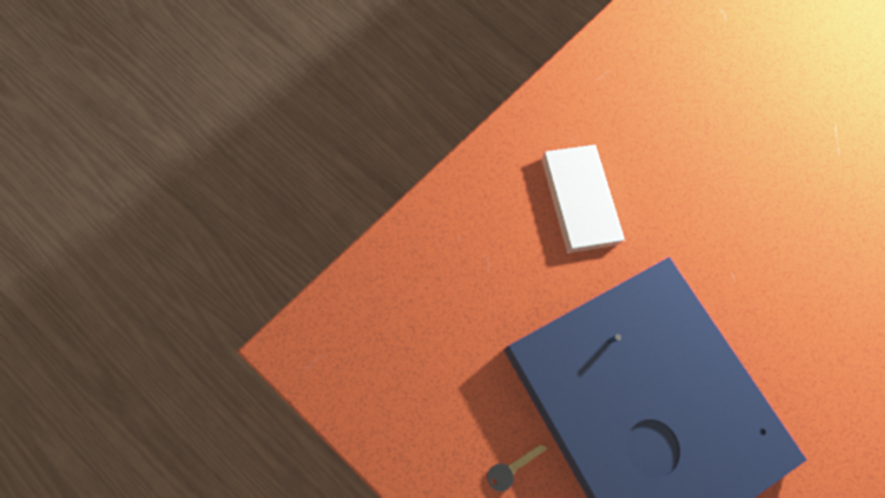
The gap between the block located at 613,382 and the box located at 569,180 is 3 centimeters.
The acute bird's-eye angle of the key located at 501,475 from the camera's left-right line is 39 degrees.
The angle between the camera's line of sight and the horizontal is 70 degrees.
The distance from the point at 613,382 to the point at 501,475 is 11 centimeters.
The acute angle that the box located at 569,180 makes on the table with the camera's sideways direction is 79 degrees.
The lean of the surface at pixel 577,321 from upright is 90 degrees.
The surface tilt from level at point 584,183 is 0 degrees.
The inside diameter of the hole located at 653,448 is 4 centimeters.
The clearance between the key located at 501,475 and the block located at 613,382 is 1 centimeter.
